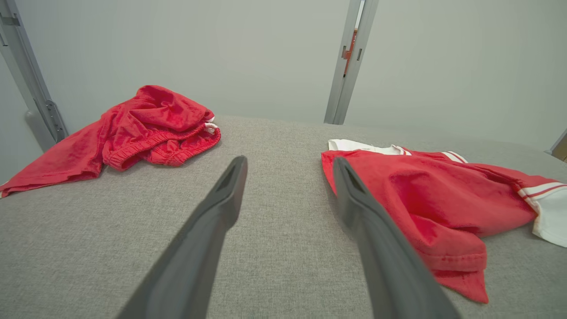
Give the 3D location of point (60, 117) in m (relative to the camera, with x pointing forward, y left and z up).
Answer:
(0.736, 0.800, 0.129)

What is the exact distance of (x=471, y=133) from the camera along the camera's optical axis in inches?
32.64

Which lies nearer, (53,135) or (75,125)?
(53,135)

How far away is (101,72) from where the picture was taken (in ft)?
2.203

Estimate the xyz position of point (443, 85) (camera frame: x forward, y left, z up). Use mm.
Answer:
(728, -554, 232)

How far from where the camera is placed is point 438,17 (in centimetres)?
62.2

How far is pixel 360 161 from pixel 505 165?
1.231 feet

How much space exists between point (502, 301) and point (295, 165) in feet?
0.839

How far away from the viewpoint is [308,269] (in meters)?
0.194

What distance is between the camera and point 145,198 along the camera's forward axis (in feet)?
0.790

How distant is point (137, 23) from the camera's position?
605 millimetres

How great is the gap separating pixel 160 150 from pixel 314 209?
216 millimetres

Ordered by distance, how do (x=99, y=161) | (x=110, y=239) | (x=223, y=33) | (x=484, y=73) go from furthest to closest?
(x=484, y=73) > (x=223, y=33) > (x=99, y=161) > (x=110, y=239)

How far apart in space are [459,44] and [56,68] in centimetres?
129.7

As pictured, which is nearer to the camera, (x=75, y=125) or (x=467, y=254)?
(x=467, y=254)

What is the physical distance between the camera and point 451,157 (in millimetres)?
329

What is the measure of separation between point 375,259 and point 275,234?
0.167 metres

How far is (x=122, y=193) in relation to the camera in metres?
0.244

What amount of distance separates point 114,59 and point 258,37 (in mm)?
457

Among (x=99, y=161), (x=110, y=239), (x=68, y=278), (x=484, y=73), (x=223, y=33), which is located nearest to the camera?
(x=68, y=278)

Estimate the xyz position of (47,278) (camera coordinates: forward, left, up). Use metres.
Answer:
(0.165, 0.196, -0.104)

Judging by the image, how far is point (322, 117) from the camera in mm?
781

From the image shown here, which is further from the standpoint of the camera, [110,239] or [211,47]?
[211,47]
